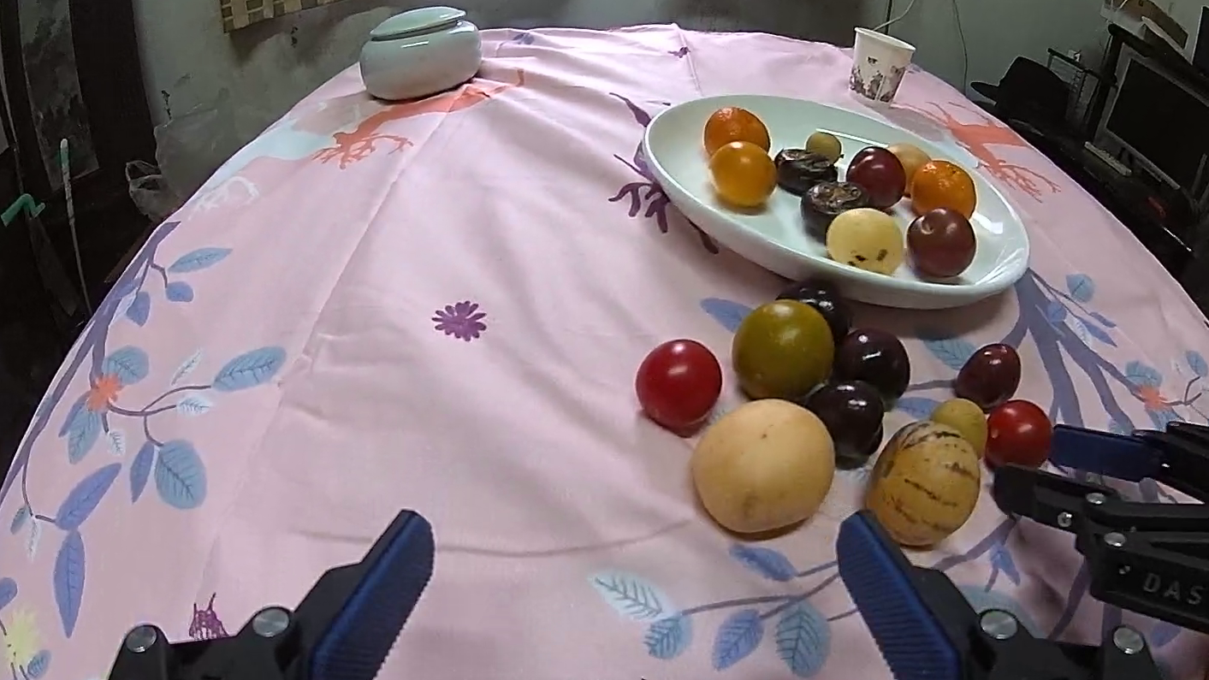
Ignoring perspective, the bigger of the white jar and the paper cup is the white jar.
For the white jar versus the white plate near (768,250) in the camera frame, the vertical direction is up.
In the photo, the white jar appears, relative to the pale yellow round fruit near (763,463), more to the left.
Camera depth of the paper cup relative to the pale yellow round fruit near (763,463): farther.
